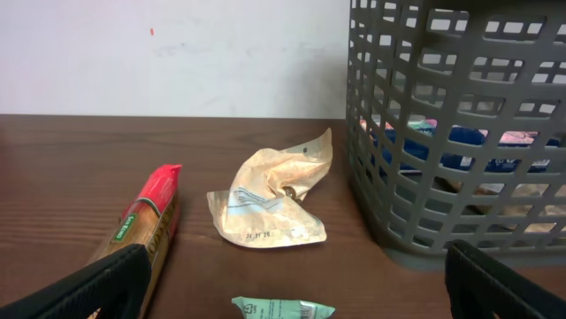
I'd like the distance from the camera to the crumpled beige packet located at 270,198. The crumpled beige packet located at 270,198 has a depth from the camera of 320 millimetres.
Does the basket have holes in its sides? Yes, it does.
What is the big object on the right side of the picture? It is a grey plastic basket with a grid of openings.
Need depth of the long red-tipped snack stick located at 150,221 from the camera. The image puts the long red-tipped snack stick located at 150,221 at a depth of 260 millimetres.
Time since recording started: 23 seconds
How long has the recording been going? 23 seconds
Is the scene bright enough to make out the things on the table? Yes, the lighting is bright enough to see the items on the table clearly.
